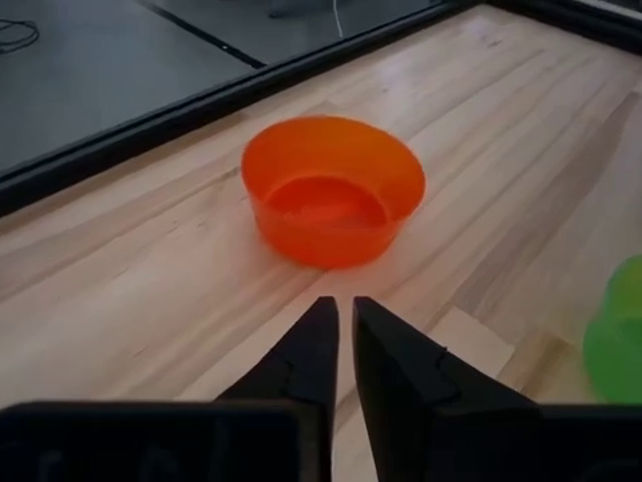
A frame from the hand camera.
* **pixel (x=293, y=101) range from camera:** 41.7 centimeters.
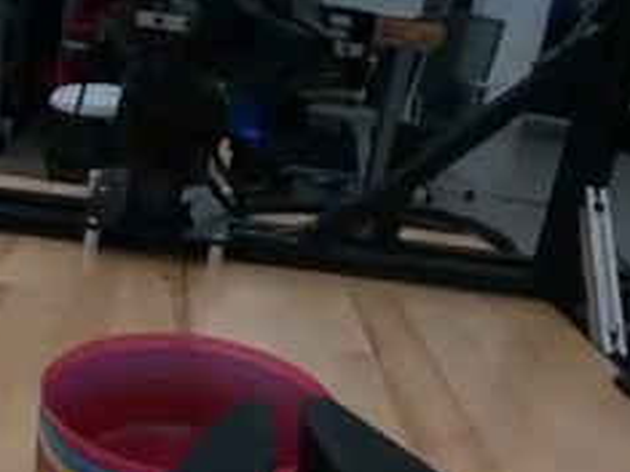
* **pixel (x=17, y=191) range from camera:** 77.5 centimeters.
